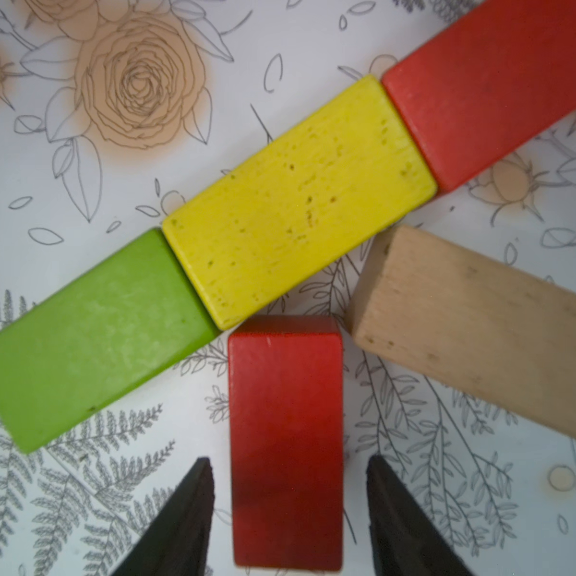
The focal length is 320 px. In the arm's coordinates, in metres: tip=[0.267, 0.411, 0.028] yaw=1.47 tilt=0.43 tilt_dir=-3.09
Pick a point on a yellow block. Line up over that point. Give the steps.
Yellow block: pixel (298, 200)
Going straight down, the gripper lands at: (287, 474)
Offset right in the image ≈ 0.004 m
Offset up in the image ≈ 0.072 m
Image right, in the arm's axes = (cos(yaw), sin(yaw)) = (cos(1.47), sin(1.47)) = (0.101, 0.995)
Image up, in the arm's axes = (-sin(yaw), cos(yaw)) = (-0.995, 0.101)
Move = offset right × image right + offset up × image up = 0.004 × (0.101, 0.995) + 0.072 × (-0.995, 0.101) = (-0.071, 0.011) m
Goal = tip + move = (0.267, 0.411) + (-0.071, 0.011) = (0.196, 0.422) m
Distance to move = √((-0.071)² + 0.011²) = 0.072 m
Already lined up (within 0.02 m)? 0.072 ≥ 0.02, so no
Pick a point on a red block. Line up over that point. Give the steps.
Red block: pixel (286, 399)
Going straight down, the gripper lands at: (287, 474)
Offset right in the image ≈ 0.001 m
Offset up in the image ≈ 0.026 m
Image right, in the arm's axes = (cos(yaw), sin(yaw)) = (cos(1.47), sin(1.47)) = (0.101, 0.995)
Image up, in the arm's axes = (-sin(yaw), cos(yaw)) = (-0.995, 0.101)
Move = offset right × image right + offset up × image up = 0.001 × (0.101, 0.995) + 0.026 × (-0.995, 0.101) = (-0.026, 0.004) m
Goal = tip + move = (0.267, 0.411) + (-0.026, 0.004) = (0.241, 0.415) m
Distance to move = √((-0.026)² + 0.004²) = 0.026 m
Already lined up (within 0.02 m)? 0.026 ≥ 0.02, so no
